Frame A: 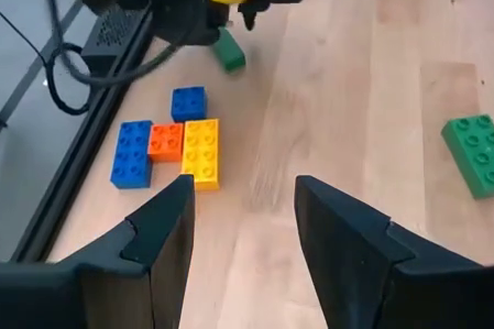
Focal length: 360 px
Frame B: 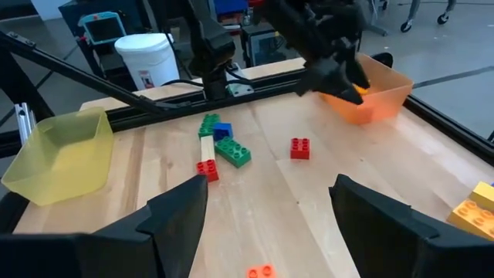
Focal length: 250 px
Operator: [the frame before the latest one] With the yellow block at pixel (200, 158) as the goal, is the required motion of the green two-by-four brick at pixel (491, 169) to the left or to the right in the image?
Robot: Left.
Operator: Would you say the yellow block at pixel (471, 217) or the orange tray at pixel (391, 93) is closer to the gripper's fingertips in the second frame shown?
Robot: The yellow block.
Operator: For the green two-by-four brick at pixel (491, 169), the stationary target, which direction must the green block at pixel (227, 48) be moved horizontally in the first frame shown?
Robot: Right.
